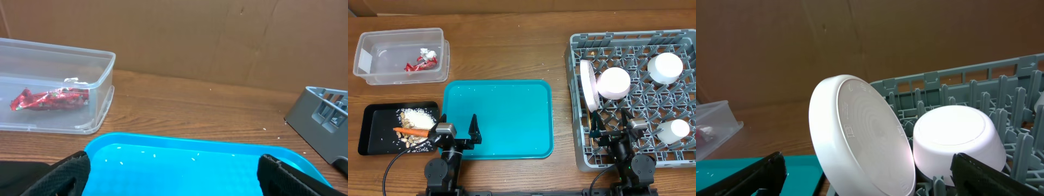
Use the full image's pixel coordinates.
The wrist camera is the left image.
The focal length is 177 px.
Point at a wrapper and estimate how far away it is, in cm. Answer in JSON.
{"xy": [49, 98], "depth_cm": 29.7}
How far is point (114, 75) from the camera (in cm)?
55.2
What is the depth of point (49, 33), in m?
0.534
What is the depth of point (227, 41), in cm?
57.5
